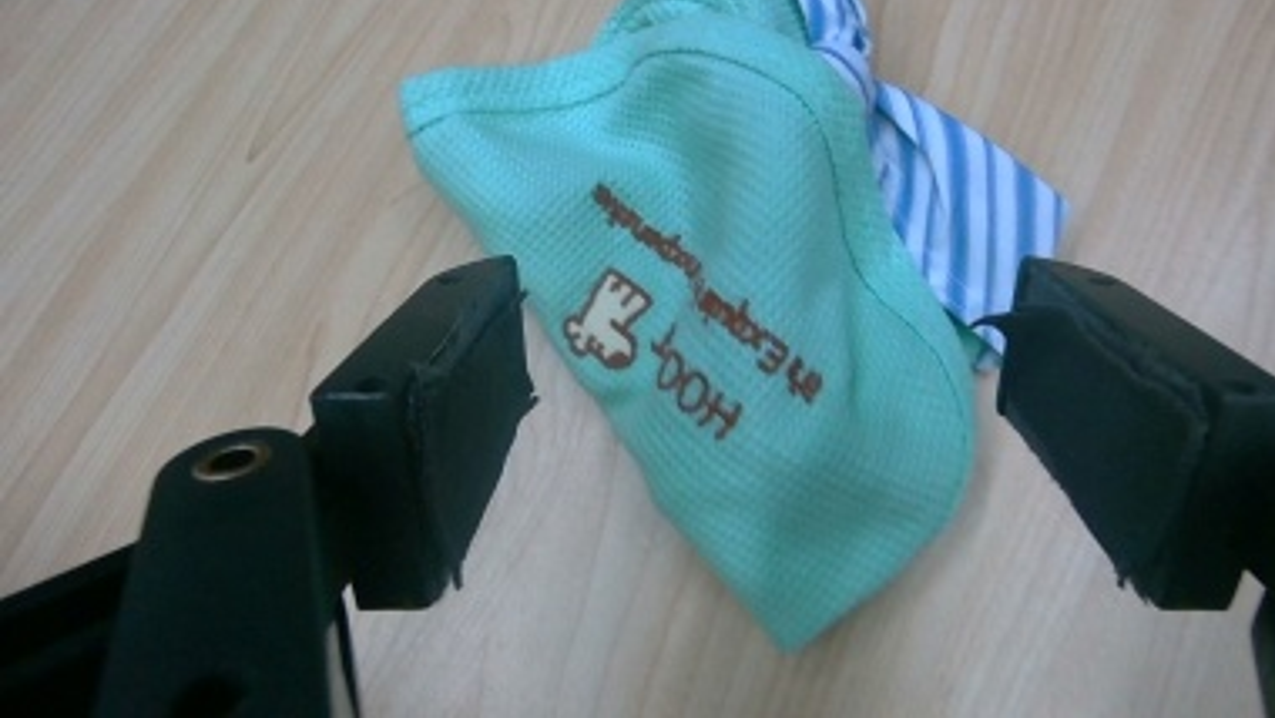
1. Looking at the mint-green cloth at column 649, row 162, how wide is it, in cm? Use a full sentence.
The true width of the mint-green cloth at column 649, row 162 is 8.9 cm.
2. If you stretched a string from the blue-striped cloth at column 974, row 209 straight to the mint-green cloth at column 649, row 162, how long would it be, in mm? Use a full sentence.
Measured in 3D, the distance from the blue-striped cloth at column 974, row 209 to the mint-green cloth at column 649, row 162 is 88 mm.
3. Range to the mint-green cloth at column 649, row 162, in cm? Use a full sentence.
Relative to the camera, the mint-green cloth at column 649, row 162 sits at a depth of 20.3 cm.
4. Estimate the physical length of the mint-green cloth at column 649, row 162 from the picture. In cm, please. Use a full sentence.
The longest visible dimension of the mint-green cloth at column 649, row 162 is 15.8 cm.
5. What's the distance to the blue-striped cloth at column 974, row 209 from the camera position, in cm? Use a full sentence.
Along the camera's viewing axis, the blue-striped cloth at column 974, row 209 is 18.6 cm out.
